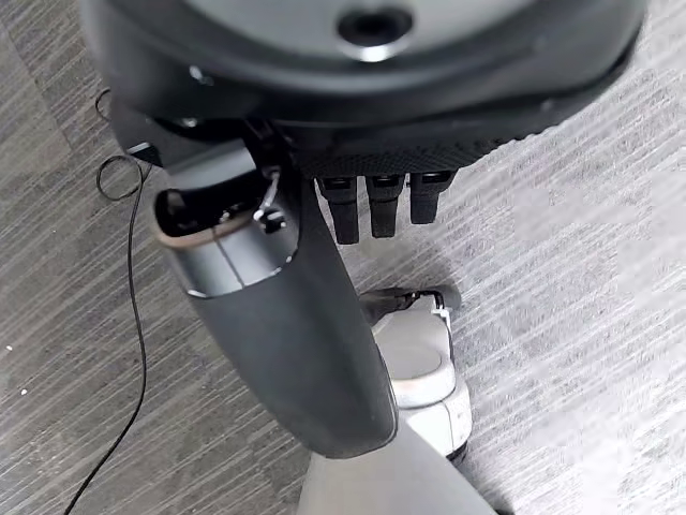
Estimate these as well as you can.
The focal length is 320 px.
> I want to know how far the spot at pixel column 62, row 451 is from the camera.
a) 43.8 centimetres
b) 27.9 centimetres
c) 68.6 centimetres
c) 68.6 centimetres
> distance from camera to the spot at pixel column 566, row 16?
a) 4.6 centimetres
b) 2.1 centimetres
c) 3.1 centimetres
a) 4.6 centimetres
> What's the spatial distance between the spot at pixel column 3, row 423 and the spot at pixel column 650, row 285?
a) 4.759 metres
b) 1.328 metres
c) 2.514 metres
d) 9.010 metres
b) 1.328 metres
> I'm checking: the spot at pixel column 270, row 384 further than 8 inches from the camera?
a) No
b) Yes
a) No
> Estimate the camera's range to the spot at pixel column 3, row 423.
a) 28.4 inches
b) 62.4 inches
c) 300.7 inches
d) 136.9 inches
a) 28.4 inches
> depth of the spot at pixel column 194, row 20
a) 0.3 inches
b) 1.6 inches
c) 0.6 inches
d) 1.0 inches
b) 1.6 inches
